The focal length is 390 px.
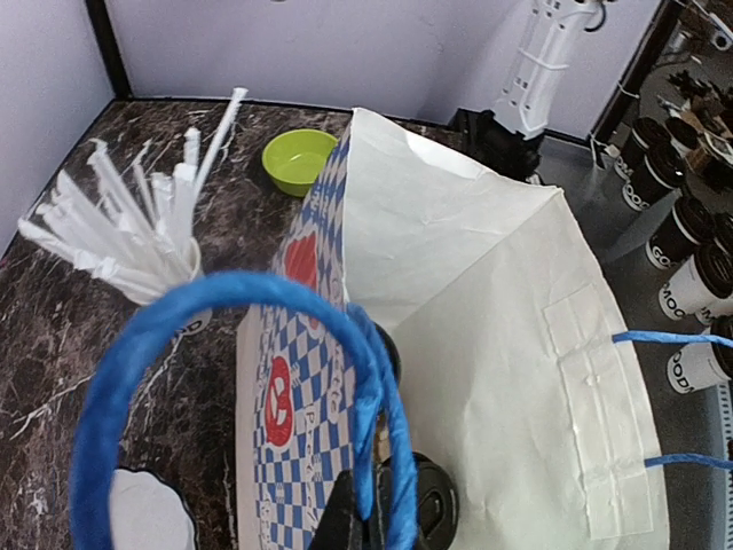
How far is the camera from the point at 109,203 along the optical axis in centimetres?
28.8

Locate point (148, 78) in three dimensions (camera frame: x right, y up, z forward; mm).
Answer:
(-454, 430, 698)

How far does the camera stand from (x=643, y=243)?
0.556 m

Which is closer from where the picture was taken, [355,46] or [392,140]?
[392,140]

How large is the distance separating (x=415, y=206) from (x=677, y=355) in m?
0.504

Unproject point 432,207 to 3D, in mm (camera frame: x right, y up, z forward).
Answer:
(41, 37, 207)

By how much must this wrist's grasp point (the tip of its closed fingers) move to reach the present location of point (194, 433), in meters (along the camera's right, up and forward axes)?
(-0.177, -0.115, 0.282)

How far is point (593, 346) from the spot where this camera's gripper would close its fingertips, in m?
0.160

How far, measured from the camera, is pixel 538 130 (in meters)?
0.415

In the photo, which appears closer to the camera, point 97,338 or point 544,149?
point 97,338

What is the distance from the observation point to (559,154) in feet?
2.132

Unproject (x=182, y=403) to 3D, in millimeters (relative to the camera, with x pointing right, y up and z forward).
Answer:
(-192, -141, 389)

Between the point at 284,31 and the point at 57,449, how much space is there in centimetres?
72.7

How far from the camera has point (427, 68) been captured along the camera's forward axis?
2.071ft

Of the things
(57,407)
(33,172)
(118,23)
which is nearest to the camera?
(57,407)

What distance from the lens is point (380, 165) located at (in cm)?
17.9

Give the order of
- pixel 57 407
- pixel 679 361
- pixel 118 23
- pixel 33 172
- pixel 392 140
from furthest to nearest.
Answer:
pixel 118 23 > pixel 33 172 > pixel 679 361 > pixel 57 407 > pixel 392 140

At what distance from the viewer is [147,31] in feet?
1.963

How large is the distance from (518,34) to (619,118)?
0.258 meters

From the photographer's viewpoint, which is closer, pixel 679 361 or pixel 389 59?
pixel 679 361

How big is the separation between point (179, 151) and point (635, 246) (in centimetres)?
78.2

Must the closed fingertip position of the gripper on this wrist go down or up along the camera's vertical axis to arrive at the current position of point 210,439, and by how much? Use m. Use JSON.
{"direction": "down", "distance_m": 0.119}

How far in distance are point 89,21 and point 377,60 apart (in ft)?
1.921

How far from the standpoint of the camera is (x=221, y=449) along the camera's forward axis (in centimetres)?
36.9

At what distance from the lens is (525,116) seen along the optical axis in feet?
1.302

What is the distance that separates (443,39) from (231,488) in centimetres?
71.6

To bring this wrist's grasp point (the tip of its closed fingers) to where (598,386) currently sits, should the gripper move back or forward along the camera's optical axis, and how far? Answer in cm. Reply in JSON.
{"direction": "forward", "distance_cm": 8.5}
